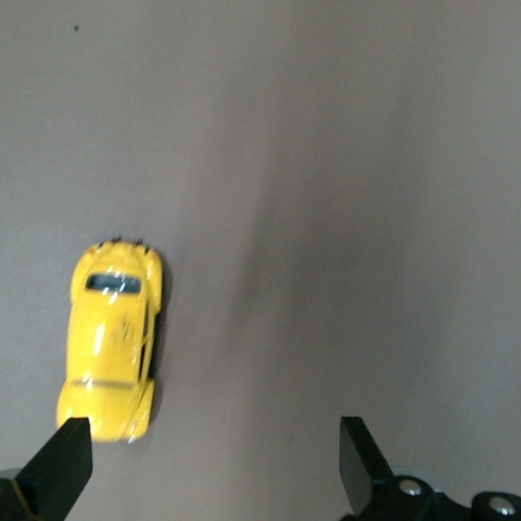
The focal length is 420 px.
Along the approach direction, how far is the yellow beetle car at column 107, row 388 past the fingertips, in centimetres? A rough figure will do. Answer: around 4 cm
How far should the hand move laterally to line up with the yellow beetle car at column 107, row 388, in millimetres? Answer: left: 57 mm
